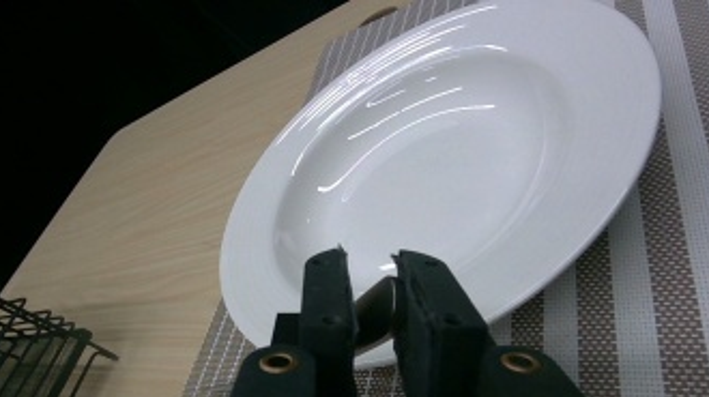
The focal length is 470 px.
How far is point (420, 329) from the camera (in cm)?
8.1
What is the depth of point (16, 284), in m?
0.615
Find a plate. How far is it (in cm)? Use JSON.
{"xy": [462, 155], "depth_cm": 23.7}
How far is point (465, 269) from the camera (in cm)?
17.4
